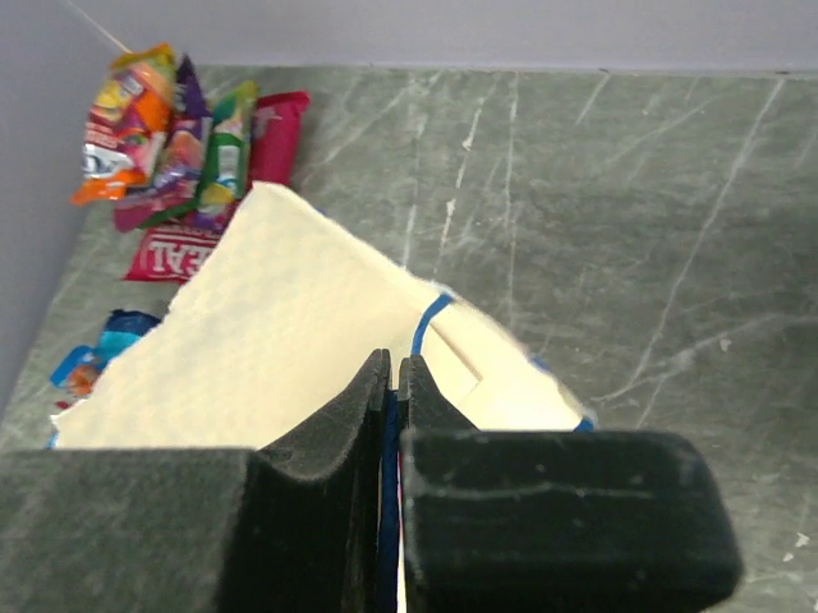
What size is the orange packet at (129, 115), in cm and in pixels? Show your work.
Real span ≈ 14.4 cm
Edges: (108, 199), (145, 52)
Span in pixels = √((145 − 108)² + (199 − 52)²) = 152 px
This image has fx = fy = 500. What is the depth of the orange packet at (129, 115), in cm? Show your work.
Depth = focal length × real span ÷ span in pixels = 500 × 14.4 ÷ 152 = 47.4 cm
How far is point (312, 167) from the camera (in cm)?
57.8
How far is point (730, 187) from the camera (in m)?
0.436
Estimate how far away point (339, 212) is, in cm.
55.0
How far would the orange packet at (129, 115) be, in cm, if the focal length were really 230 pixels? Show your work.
Depth = focal length × real span ÷ span in pixels = 230 × 14.4 ÷ 152 = 21.8 cm
